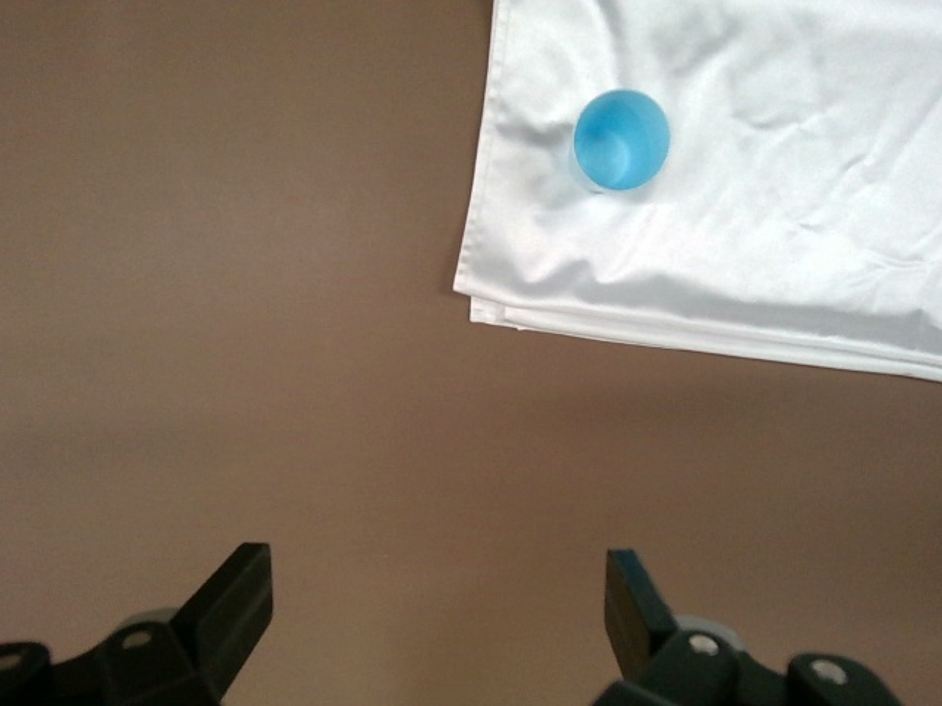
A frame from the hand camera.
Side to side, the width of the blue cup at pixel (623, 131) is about 8.1 cm.
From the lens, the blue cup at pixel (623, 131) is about 50.2 cm away.
